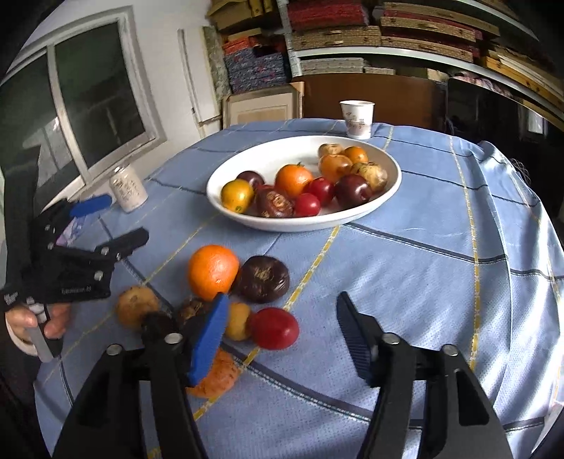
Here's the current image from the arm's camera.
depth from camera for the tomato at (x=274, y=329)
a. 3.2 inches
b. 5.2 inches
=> b
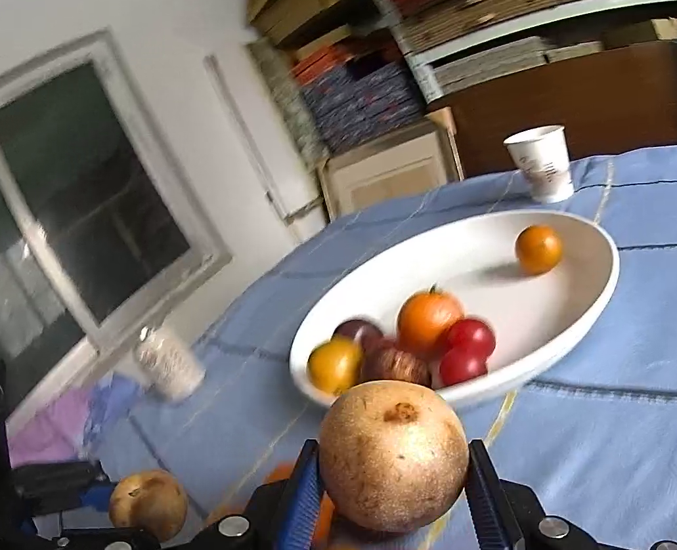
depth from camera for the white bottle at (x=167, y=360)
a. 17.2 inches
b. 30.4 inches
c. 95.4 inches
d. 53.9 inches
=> a
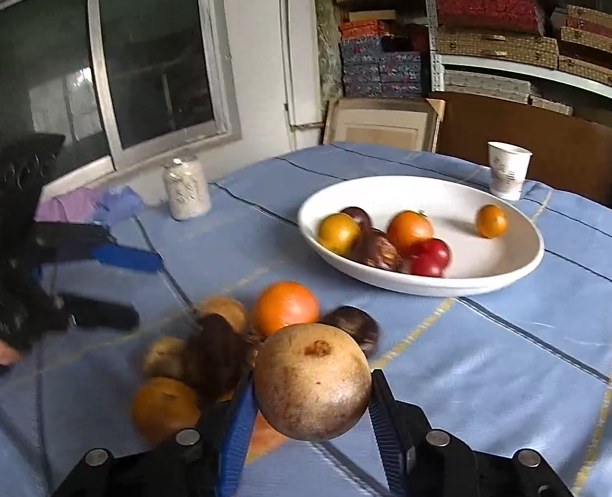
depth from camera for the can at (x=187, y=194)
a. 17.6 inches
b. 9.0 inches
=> a
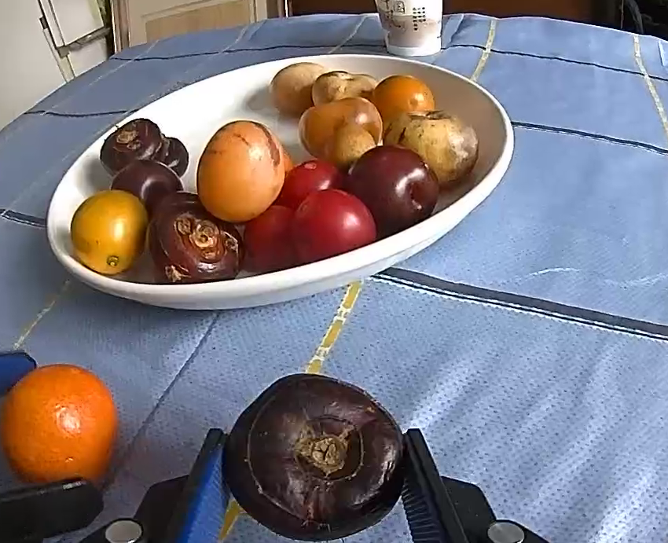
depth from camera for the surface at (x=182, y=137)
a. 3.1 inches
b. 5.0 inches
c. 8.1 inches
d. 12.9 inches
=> d
